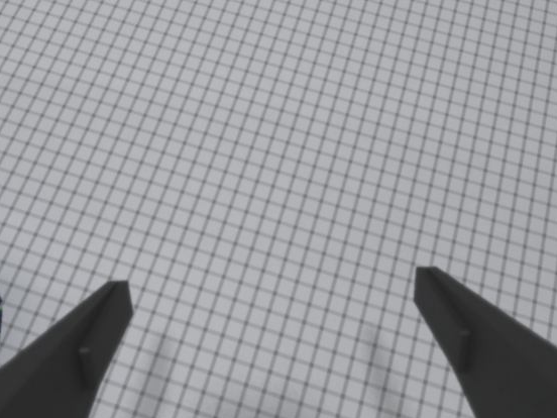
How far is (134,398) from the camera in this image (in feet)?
0.69

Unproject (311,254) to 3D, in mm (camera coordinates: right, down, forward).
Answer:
(17, 23, 233)

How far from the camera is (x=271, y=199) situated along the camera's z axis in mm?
241

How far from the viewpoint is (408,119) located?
0.845ft

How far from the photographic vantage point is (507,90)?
0.27m

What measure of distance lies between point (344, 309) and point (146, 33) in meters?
0.19

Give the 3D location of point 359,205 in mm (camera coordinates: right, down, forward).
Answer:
(43, -2, 241)

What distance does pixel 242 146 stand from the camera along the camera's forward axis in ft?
0.82

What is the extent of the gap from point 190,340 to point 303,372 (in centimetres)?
5.6

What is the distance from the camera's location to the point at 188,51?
26.6 cm

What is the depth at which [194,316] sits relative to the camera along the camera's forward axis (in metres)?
0.22

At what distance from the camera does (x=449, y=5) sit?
0.925ft

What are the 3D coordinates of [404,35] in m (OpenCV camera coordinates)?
(0.075, -0.103, 0.274)

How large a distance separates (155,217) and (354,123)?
0.392 ft

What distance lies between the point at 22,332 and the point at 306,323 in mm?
136

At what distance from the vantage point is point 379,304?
0.23 meters
